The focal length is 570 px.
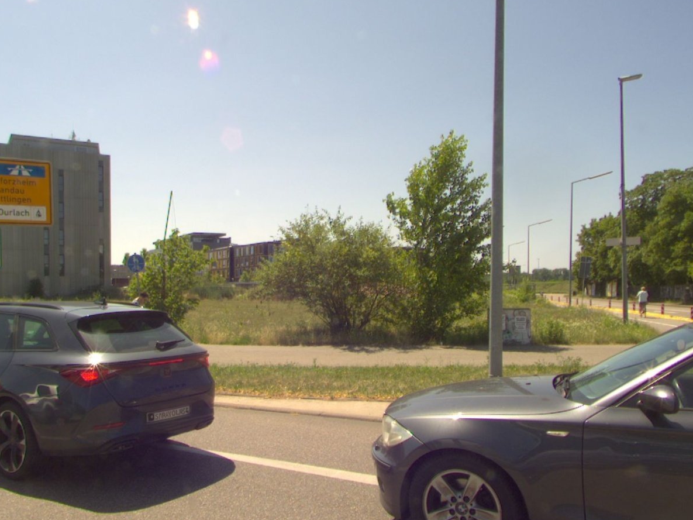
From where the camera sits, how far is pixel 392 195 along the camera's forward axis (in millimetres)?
18312

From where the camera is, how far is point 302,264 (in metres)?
18.9

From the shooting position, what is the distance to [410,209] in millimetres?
18332

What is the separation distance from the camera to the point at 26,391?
4327 mm

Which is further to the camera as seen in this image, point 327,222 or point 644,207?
point 644,207

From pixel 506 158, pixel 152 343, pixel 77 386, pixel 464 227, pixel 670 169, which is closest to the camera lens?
pixel 77 386

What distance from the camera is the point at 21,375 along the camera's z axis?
4410 mm

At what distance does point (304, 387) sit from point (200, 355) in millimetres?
3833

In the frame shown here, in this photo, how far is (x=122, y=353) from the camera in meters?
5.08

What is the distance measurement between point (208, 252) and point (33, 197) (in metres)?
8.49

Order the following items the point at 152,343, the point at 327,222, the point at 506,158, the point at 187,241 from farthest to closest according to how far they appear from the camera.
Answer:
the point at 187,241, the point at 327,222, the point at 506,158, the point at 152,343

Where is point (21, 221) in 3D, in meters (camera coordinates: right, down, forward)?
(-7.68, -0.89, 12.86)

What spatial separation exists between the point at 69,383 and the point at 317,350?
37.1ft

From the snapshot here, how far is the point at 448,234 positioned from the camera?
59.0 ft

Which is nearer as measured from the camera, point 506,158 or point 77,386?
point 77,386

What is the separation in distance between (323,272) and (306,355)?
3.68 meters

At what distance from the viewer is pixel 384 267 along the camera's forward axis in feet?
56.8

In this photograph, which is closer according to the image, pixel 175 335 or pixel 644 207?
pixel 175 335

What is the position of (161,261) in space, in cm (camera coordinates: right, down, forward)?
(-658, 3, 1983)

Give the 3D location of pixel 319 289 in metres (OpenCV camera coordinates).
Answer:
(-0.82, 0.82, 16.66)

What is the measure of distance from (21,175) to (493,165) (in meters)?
10.6

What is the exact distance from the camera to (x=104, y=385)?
4250mm

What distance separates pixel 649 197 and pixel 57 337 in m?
79.8
